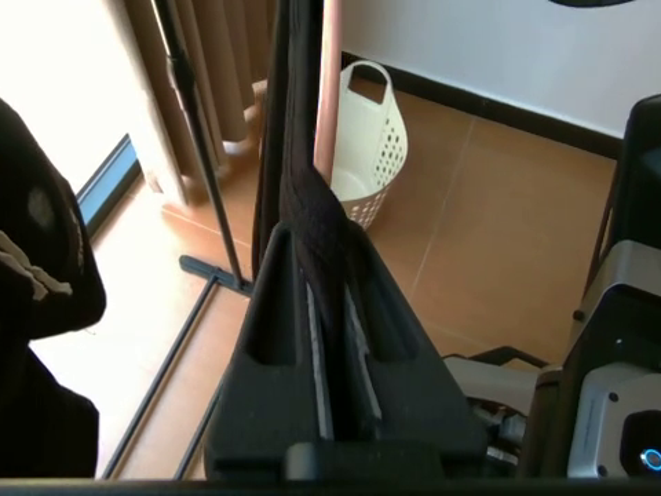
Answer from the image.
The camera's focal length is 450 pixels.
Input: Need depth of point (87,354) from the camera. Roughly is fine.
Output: 1.2 meters
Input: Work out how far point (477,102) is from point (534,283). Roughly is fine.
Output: 0.7 meters
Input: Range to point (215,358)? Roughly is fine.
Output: 1.2 meters
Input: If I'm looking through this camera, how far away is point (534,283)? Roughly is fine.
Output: 1.4 meters
